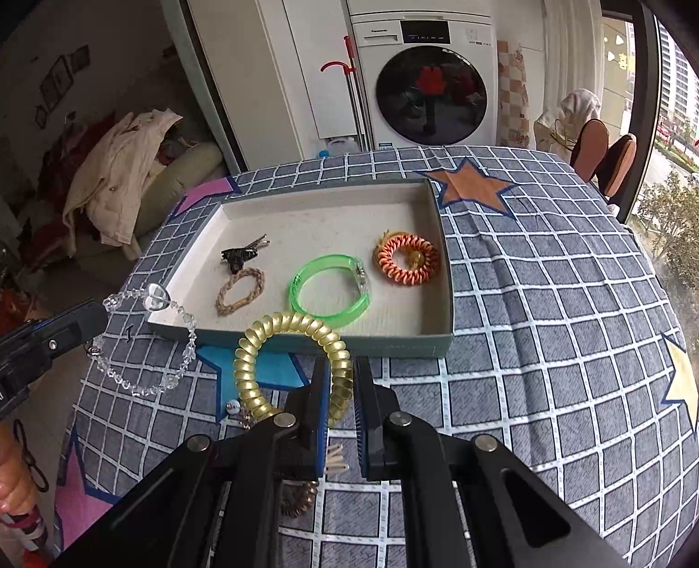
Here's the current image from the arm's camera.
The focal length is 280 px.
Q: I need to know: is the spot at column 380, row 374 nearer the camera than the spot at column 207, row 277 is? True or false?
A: True.
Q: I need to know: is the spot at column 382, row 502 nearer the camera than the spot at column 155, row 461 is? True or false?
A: True.
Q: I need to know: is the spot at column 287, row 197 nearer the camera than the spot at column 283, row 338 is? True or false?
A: False.
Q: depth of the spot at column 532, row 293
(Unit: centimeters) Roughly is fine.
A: 22
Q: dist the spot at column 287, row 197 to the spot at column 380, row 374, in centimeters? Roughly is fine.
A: 26
